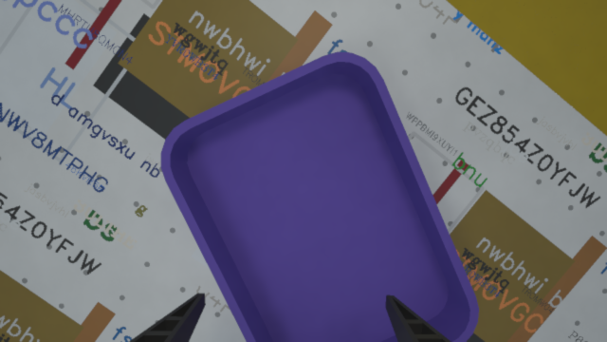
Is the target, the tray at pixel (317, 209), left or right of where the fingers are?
right

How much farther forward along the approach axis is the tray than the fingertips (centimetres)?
13.6cm

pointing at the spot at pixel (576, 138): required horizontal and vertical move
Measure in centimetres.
27.7cm to the right and 6.6cm up

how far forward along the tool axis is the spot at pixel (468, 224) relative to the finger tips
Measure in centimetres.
14.0cm

